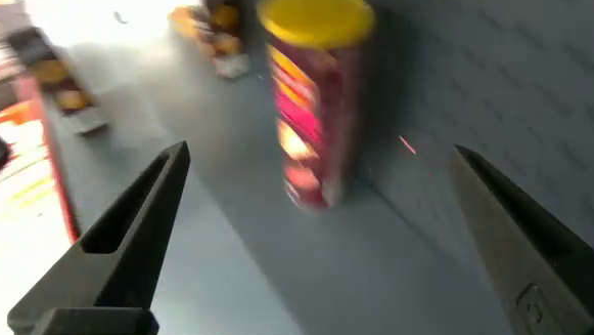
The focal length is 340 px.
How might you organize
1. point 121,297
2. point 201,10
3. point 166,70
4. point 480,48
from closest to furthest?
point 121,297, point 480,48, point 201,10, point 166,70

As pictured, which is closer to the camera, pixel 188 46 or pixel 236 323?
pixel 236 323

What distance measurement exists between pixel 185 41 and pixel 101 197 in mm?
332

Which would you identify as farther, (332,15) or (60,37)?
(60,37)

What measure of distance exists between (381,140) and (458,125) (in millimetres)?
90

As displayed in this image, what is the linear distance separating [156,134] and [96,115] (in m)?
0.08

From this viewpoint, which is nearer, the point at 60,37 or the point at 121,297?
the point at 121,297

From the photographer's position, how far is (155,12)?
665 mm

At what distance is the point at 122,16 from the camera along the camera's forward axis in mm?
662

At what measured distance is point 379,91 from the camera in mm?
300

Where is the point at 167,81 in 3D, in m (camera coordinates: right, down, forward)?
(-0.207, -0.137, 0.528)

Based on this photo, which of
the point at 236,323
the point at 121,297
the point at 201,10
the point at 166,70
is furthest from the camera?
the point at 166,70

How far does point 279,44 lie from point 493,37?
135mm

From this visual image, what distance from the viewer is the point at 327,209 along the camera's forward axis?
383 millimetres

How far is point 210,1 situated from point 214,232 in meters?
0.28

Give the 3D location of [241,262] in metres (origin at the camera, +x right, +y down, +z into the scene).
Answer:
(-0.057, 0.098, 0.348)

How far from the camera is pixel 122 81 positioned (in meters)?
0.53

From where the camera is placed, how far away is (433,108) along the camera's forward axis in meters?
0.26

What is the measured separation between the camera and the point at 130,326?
2.42 inches

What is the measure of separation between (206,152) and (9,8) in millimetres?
264

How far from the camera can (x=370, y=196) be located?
0.39 m

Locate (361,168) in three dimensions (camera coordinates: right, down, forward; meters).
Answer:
(0.074, 0.001, 0.387)

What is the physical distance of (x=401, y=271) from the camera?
33.6cm
